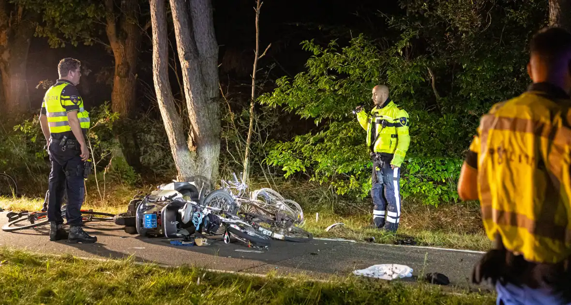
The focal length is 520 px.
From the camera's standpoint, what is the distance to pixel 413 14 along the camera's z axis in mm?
10102

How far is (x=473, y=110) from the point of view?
9148mm

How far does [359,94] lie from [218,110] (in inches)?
106

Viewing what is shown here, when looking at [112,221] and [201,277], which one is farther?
[112,221]

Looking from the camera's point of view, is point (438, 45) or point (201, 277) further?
point (438, 45)

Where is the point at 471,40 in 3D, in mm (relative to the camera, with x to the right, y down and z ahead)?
(3208, -1923, 8953)

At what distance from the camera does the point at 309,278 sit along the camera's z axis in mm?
4684

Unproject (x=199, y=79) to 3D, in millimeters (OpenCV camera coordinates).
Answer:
(-1592, -1351, 9570)

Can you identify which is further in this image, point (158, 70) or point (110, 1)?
point (110, 1)

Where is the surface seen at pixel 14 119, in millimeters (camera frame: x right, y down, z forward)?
(-8099, -975, 15508)

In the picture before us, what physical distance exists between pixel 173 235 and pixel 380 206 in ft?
10.5

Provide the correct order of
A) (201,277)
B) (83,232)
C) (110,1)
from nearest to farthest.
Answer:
(201,277) → (83,232) → (110,1)

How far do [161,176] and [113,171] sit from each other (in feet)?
3.92

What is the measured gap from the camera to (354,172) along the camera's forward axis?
977 cm

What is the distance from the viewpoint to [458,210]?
9.83m

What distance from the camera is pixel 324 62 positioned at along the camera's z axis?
31.2 feet

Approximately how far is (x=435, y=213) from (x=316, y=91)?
326 centimetres

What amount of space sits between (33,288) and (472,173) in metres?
3.83

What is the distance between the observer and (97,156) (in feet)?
46.4

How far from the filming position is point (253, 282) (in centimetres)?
456

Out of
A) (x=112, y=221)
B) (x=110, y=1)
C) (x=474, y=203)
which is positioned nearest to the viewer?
(x=112, y=221)

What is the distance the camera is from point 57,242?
6.57 metres

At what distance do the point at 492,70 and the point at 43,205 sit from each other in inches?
299
